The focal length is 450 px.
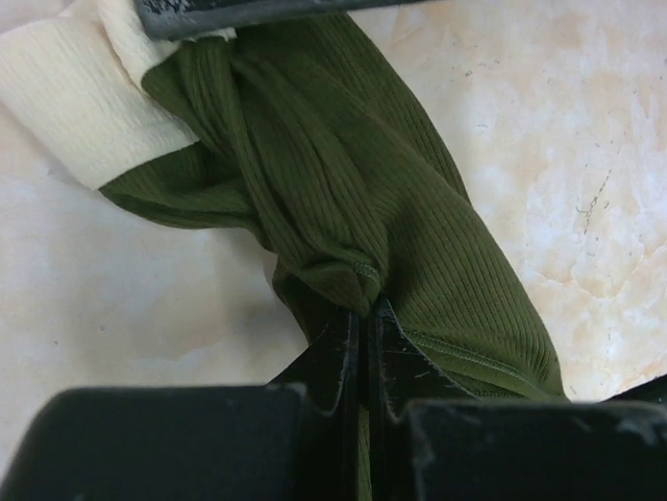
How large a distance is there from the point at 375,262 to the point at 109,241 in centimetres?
7.5

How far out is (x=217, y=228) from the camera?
0.450ft

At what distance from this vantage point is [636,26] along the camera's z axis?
194 mm

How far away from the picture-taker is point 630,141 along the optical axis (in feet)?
0.65

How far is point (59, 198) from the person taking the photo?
122 mm

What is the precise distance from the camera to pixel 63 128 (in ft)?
0.38

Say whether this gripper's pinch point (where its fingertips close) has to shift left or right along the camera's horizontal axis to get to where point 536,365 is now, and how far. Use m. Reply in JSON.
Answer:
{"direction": "right", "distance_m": 0.066}

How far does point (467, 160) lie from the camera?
0.17m

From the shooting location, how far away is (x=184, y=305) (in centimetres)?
13.6

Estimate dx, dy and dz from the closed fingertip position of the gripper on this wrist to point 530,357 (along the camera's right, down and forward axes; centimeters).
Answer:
(6.2, 2.0, 1.2)

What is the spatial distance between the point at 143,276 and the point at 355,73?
0.294 feet

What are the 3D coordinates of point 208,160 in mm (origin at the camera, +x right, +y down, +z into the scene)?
(-36, -26, 134)

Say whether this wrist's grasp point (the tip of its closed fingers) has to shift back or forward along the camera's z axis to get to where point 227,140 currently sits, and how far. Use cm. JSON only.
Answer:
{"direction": "back", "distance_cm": 2.1}

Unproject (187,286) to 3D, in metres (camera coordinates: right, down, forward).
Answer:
(-0.043, 0.011, 0.135)

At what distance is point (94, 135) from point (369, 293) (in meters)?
0.08

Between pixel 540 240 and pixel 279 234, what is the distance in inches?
4.52

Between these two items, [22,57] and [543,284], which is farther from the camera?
[543,284]

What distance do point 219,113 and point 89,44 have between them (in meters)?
0.03

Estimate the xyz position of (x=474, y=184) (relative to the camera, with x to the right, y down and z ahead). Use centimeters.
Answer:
(5.4, -2.5, 16.9)

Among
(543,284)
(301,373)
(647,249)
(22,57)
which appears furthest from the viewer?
(647,249)

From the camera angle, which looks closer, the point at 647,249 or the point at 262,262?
the point at 262,262

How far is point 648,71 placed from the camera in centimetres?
19.9

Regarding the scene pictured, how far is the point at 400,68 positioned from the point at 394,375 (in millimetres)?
112

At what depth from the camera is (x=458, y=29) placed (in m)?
0.16

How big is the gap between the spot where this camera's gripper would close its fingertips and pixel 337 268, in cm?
2.7

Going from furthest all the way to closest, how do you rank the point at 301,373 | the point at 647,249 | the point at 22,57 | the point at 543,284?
the point at 647,249 → the point at 543,284 → the point at 22,57 → the point at 301,373

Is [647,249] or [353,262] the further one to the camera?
[647,249]
